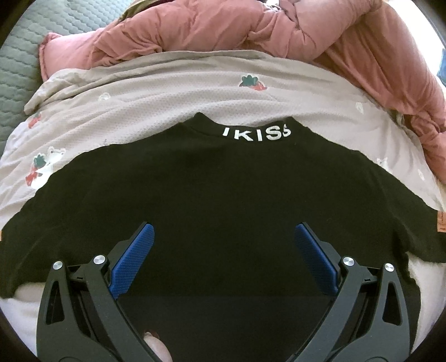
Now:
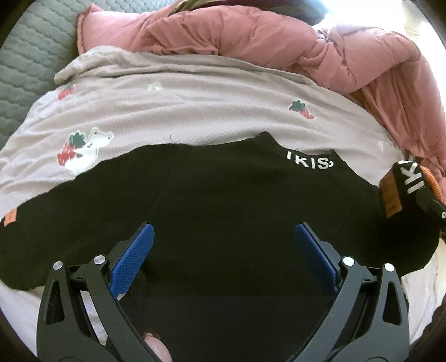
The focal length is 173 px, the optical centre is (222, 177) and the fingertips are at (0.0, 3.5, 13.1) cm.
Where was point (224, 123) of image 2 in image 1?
[160, 115]
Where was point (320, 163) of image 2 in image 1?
[270, 133]
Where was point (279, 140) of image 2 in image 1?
[219, 118]
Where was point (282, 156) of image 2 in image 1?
[218, 135]
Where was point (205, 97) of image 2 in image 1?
[145, 95]
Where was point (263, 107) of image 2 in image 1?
[202, 89]
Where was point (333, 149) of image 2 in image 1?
[291, 116]
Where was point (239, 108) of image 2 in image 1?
[174, 96]
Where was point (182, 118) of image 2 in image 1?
[120, 121]
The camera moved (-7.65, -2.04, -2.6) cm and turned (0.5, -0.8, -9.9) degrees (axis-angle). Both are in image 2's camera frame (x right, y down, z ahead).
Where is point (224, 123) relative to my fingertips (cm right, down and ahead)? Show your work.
Same point in image 1: (160, 115)
Lens distortion: too large to triangulate
Estimated depth ≈ 25.5 cm
Right of the camera ≈ 0.3 cm
Down from the camera ≈ -8.4 cm
Offset = (right, down, depth) - fingertips = (0.3, -8.4, 25.5) - (0.0, 3.5, 13.1) = (0.3, -11.9, 12.4) cm
If I closed now, would that point be between the fingertips? no
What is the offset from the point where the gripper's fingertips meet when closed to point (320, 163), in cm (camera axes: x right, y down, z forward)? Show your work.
Same point in image 1: (270, 133)
Lens distortion: too large to triangulate
Estimated depth ≈ 23.1 cm
Right of the camera ≈ 15.0 cm
Down from the camera ≈ -2.2 cm
Offset = (right, down, depth) - fingertips = (15.0, -2.2, 23.1) - (0.0, 3.5, 13.1) = (15.0, -5.7, 10.0) cm
If I closed now, would that point be between the fingertips? no
